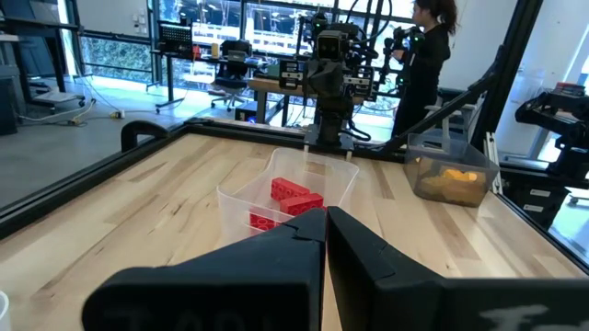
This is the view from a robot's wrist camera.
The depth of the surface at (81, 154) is 98.1 inches.
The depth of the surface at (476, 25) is 156.5 inches.
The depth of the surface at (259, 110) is 82.3 inches.
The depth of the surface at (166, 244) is 14.1 inches.
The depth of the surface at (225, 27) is 161.4 inches.
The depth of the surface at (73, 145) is 104.4 inches.
